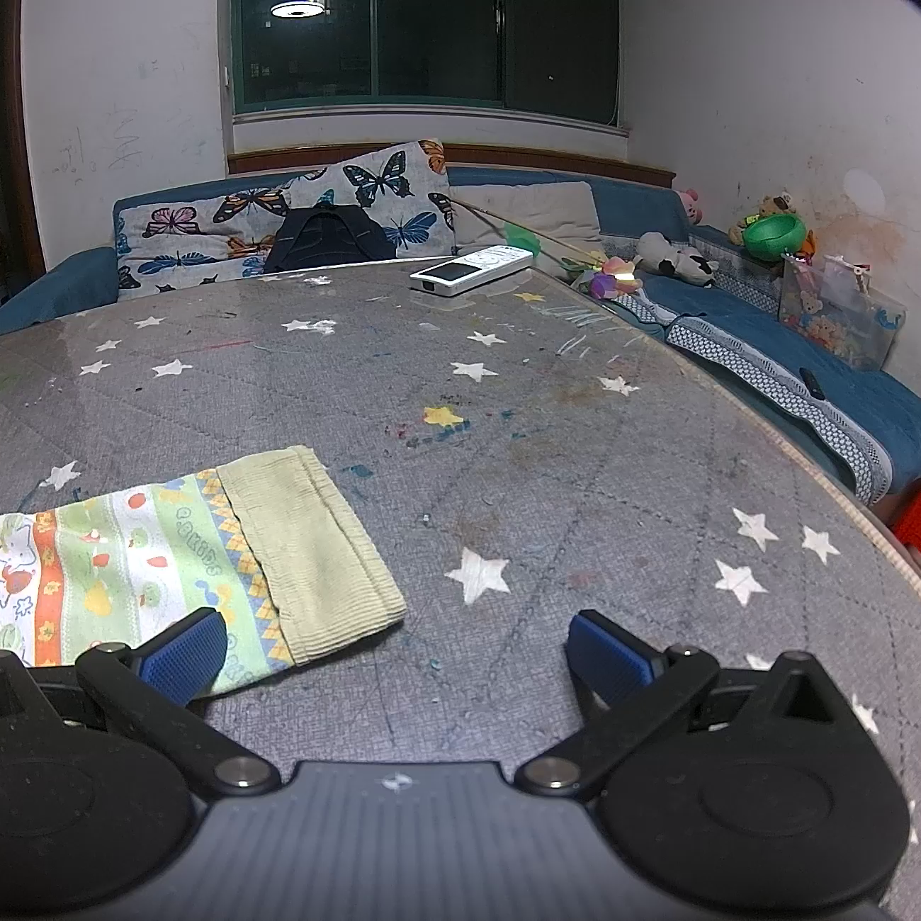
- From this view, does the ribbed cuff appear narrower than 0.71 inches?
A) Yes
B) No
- B
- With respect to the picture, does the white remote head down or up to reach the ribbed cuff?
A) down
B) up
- A
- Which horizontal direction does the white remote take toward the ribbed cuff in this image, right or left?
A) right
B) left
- B
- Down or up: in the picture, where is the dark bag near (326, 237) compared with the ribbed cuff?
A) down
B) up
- B
